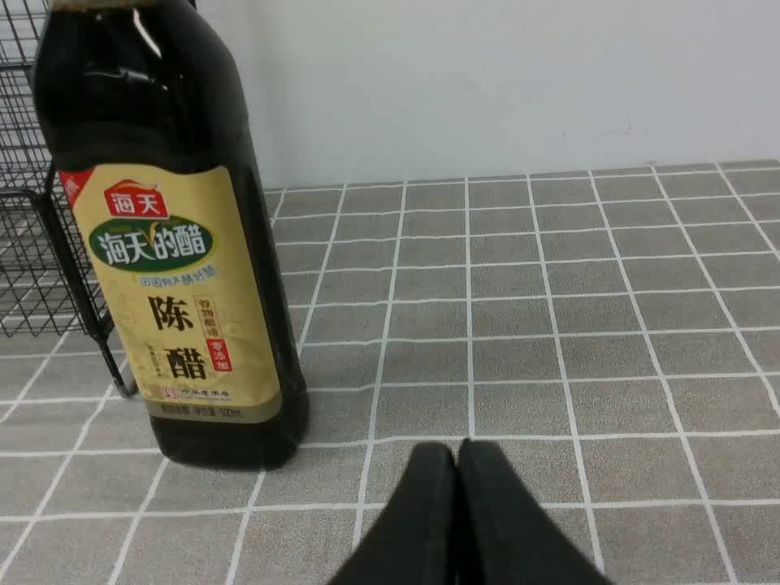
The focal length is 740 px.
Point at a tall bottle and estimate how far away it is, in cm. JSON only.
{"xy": [140, 102], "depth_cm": 23.4}
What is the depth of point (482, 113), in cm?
56.4
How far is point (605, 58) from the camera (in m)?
0.535
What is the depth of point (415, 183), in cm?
58.9
